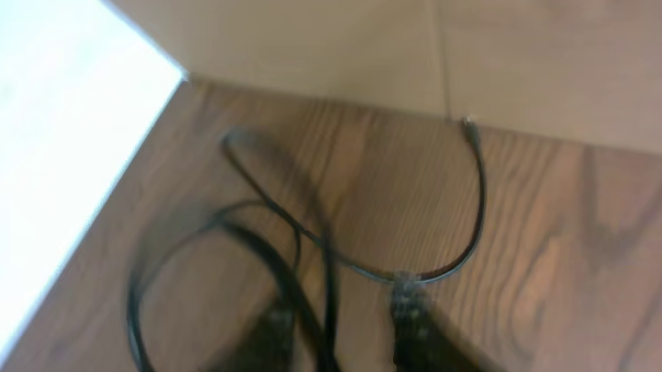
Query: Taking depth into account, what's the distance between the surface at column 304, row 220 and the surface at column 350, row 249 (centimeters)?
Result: Just about 6 centimeters.
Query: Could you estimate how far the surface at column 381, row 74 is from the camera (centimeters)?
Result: Roughly 35 centimeters.
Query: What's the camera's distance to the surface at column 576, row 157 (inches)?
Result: It's 12 inches away.
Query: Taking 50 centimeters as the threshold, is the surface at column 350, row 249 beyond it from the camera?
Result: No
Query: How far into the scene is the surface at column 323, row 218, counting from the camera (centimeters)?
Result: Approximately 37 centimeters.
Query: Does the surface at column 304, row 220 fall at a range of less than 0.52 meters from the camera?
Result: Yes
